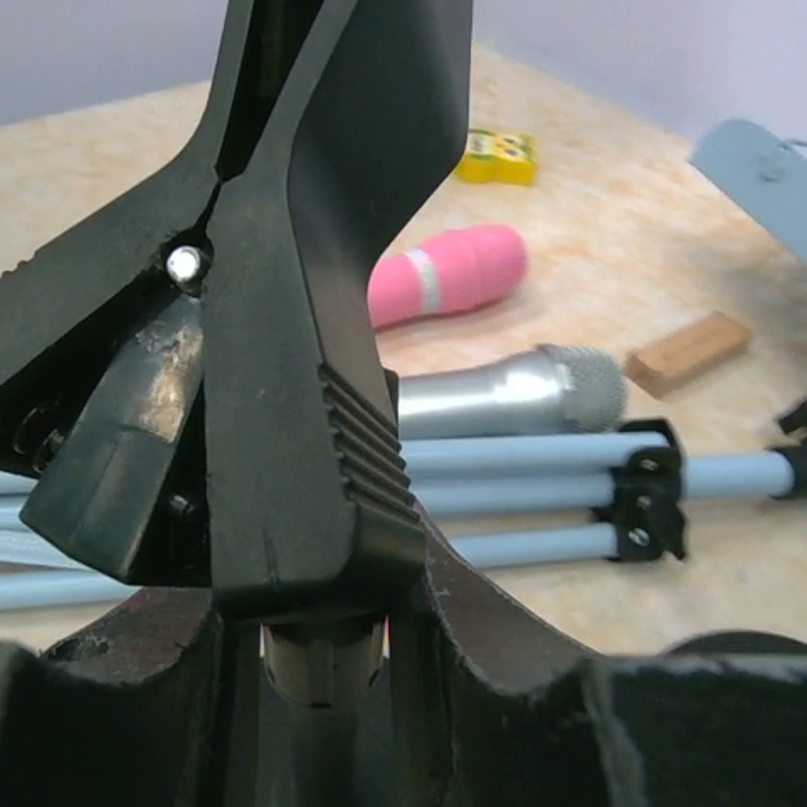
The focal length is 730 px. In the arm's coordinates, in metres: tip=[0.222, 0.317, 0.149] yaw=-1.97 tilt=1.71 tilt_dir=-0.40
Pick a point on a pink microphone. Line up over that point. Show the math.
Pink microphone: at (464, 268)
Spot straight below the gripper: (334, 508)
Gap right in the picture ≈ 0.071 m
Gap up in the picture ≈ 0.243 m
Picture right, in the arm's axes = (cos(yaw), sin(yaw)) = (cos(-1.97), sin(-1.97)) = (-0.389, -0.921)
Picture up, in the arm's axes = (-sin(yaw), cos(yaw)) = (0.921, -0.389)
Move = gap right * picture right + gap up * picture up = 0.071 * (-0.389, -0.921) + 0.243 * (0.921, -0.389) = (0.196, -0.160) m
Target = tip + move = (0.222, 0.317) + (0.196, -0.160) = (0.418, 0.157) m
Length of the move = sqrt(0.196^2 + (-0.160)^2) = 0.253 m
Already lined up (within 0.02 m)? 0.253 >= 0.02, so no
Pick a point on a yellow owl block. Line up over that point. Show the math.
Yellow owl block: at (498, 158)
Spot straight below the gripper: (334, 508)
Gap right in the picture ≈ 0.119 m
Gap up in the picture ≈ 0.414 m
Picture right, in the arm's axes = (cos(yaw), sin(yaw)) = (cos(-1.97), sin(-1.97)) = (-0.389, -0.921)
Picture up, in the arm's axes = (-sin(yaw), cos(yaw)) = (0.921, -0.389)
Move = gap right * picture right + gap up * picture up = 0.119 * (-0.389, -0.921) + 0.414 * (0.921, -0.389) = (0.335, -0.271) m
Target = tip + move = (0.222, 0.317) + (0.335, -0.271) = (0.557, 0.046) m
Length of the move = sqrt(0.335^2 + (-0.271)^2) = 0.431 m
Already lined up (within 0.02 m)? 0.431 >= 0.02, so no
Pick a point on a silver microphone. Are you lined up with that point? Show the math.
Silver microphone: at (548, 390)
Spot straight below the gripper: (334, 508)
Gap right in the picture ≈ 0.096 m
Gap up in the picture ≈ 0.145 m
Picture right, in the arm's axes = (cos(yaw), sin(yaw)) = (cos(-1.97), sin(-1.97)) = (-0.389, -0.921)
Picture up, in the arm's axes = (-sin(yaw), cos(yaw)) = (0.921, -0.389)
Move = gap right * picture right + gap up * picture up = 0.096 * (-0.389, -0.921) + 0.145 * (0.921, -0.389) = (0.096, -0.145) m
Target = tip + move = (0.222, 0.317) + (0.096, -0.145) = (0.318, 0.172) m
Length of the move = sqrt(0.096^2 + (-0.145)^2) = 0.174 m
Lined up (within 0.02 m)? 0.174 >= 0.02, so no
